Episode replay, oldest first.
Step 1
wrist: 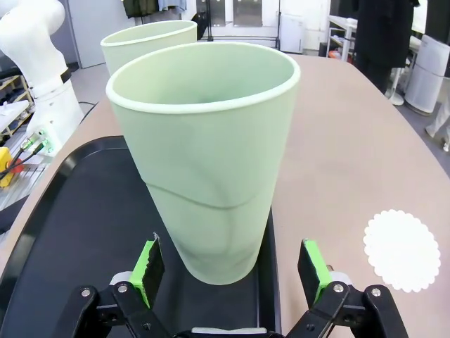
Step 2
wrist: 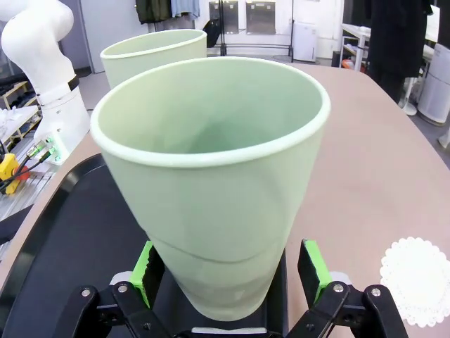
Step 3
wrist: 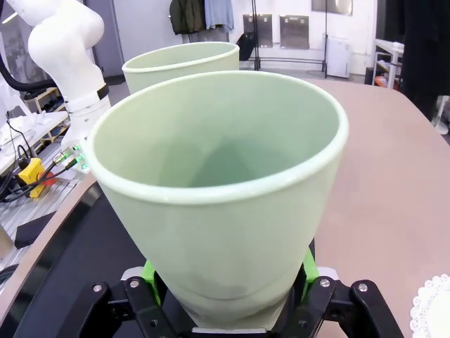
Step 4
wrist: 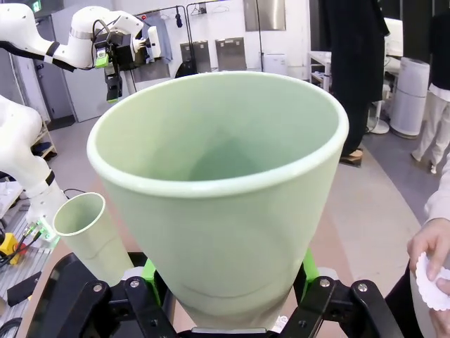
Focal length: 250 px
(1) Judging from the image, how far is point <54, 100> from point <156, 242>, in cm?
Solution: It's about 506.3 cm.
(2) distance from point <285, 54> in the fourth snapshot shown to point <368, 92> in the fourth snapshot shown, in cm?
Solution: 227.1 cm
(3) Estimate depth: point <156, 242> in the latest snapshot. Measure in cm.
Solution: It's 7.0 cm away.
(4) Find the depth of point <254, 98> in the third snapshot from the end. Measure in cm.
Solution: It's 12.2 cm away.
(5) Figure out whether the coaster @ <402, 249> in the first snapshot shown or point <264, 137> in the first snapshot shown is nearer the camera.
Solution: Point <264, 137> in the first snapshot shown, it seems.
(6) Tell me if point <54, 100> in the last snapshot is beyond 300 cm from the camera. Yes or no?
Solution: yes
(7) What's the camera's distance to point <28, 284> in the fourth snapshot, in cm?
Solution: It's roughly 52.0 cm from the lens.
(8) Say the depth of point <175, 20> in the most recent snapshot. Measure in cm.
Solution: Its depth is about 309.2 cm.
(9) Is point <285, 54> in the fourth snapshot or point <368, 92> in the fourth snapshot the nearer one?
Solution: Point <368, 92> in the fourth snapshot is closer to the camera.
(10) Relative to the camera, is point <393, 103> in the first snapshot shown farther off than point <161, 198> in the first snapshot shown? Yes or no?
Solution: yes
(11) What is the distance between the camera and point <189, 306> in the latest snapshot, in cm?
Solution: It's roughly 10.5 cm from the lens.
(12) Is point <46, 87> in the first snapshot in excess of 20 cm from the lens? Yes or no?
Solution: yes
